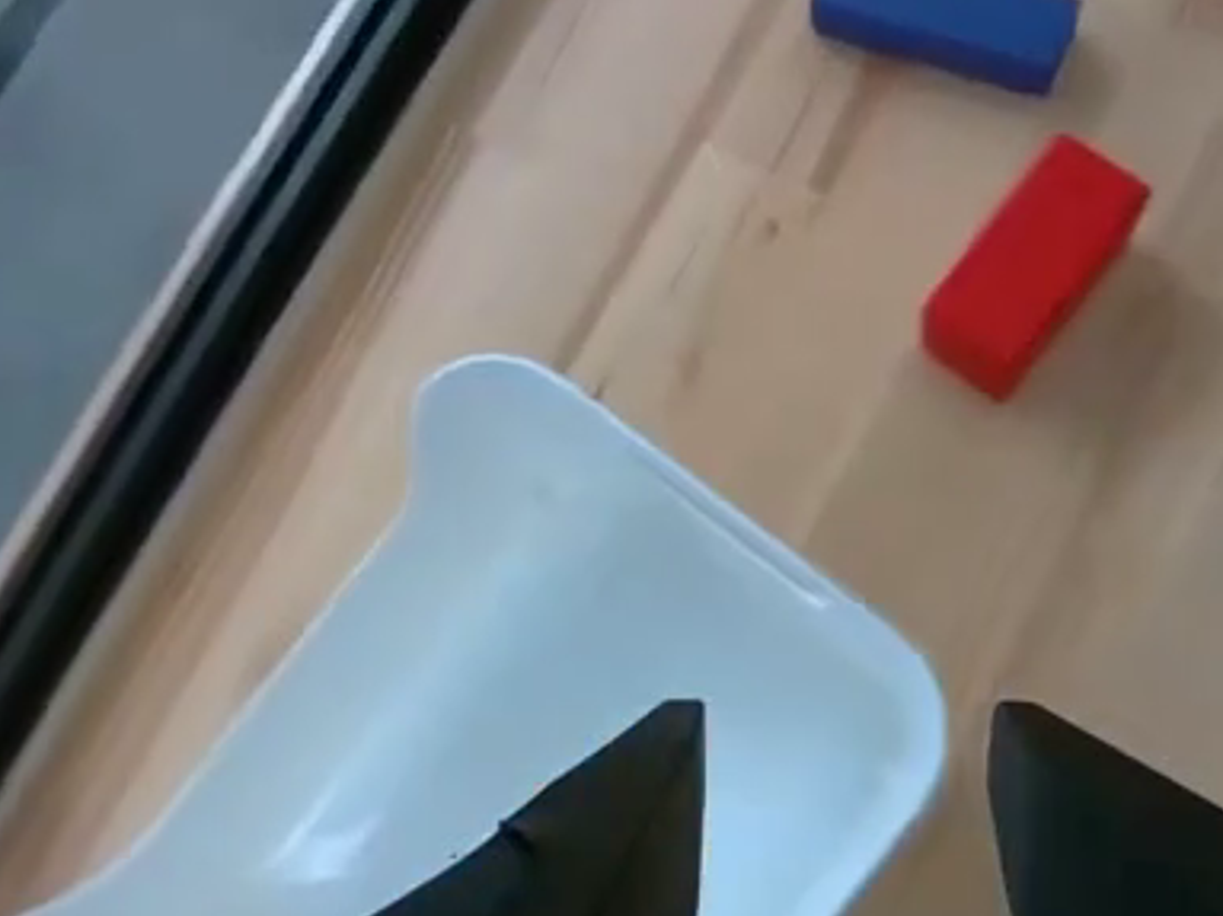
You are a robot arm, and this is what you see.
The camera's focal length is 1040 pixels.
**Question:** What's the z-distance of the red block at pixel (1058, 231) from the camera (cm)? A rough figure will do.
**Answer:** 26 centimeters

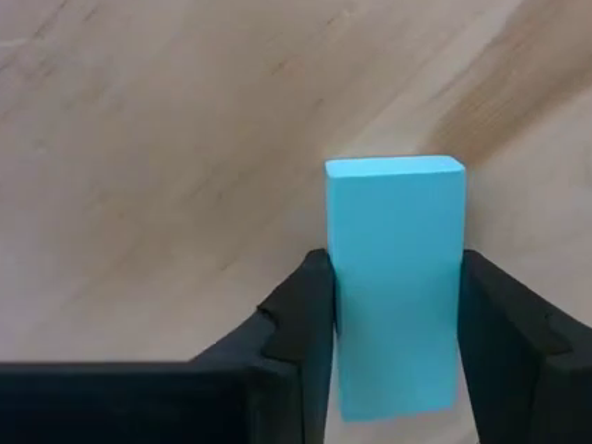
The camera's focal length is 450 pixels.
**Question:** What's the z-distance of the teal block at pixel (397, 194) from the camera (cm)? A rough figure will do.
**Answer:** 9 centimeters

